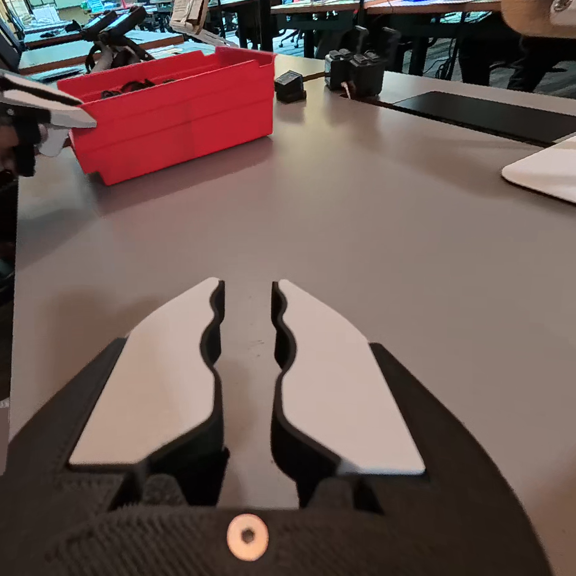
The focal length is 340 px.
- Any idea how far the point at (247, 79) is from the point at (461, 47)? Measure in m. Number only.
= 2.060
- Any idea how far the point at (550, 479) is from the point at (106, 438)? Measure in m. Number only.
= 0.197
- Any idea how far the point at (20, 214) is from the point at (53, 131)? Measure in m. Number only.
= 0.125
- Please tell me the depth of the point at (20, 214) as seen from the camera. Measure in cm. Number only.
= 40.4
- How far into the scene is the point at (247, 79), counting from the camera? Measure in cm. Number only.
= 46.1
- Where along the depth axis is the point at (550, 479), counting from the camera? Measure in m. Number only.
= 0.168
